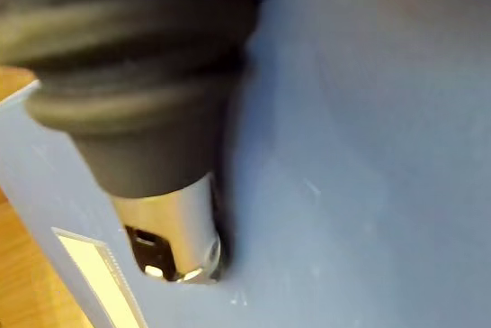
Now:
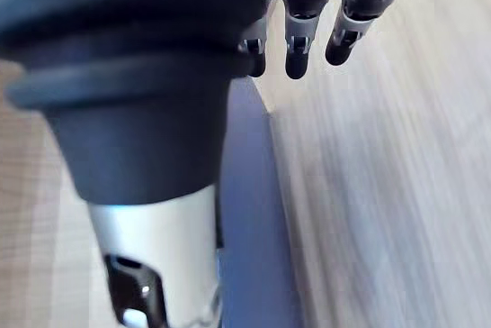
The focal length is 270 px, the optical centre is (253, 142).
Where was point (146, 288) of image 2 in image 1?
moved
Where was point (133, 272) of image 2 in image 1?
on the gripper
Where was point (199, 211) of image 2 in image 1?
on the gripper
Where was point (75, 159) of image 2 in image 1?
on the gripper
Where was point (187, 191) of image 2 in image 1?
on the gripper
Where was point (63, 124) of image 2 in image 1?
on the gripper
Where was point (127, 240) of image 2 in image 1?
moved
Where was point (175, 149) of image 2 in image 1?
on the gripper
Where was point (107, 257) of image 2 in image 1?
on the gripper
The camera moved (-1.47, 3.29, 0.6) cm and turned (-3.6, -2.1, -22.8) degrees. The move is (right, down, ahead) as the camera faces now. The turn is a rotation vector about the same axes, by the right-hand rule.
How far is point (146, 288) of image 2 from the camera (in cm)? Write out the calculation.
In image 1: it moved, so can't triangulate
Depth ≈ 6.8 cm
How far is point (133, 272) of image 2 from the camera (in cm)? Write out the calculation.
In image 1: it moves with the camera, so can't triangulate
Depth ≈ 6.7 cm
